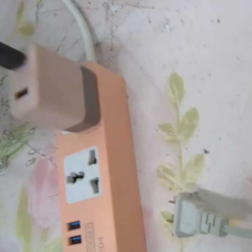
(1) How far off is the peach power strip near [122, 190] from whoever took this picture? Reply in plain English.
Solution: Along the camera's viewing axis, the peach power strip near [122, 190] is 18.7 cm out.
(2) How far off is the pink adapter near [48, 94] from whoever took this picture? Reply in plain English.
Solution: Along the camera's viewing axis, the pink adapter near [48, 94] is 17.3 cm out.
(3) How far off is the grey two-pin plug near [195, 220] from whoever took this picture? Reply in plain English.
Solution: Along the camera's viewing axis, the grey two-pin plug near [195, 220] is 14.6 cm out.
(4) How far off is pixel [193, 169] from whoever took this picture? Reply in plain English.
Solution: Along the camera's viewing axis, pixel [193, 169] is 17.4 cm out.
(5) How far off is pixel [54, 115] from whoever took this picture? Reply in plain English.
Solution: Along the camera's viewing axis, pixel [54, 115] is 17.8 cm out.
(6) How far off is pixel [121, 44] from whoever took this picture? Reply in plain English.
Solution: Along the camera's viewing axis, pixel [121, 44] is 24.5 cm out.
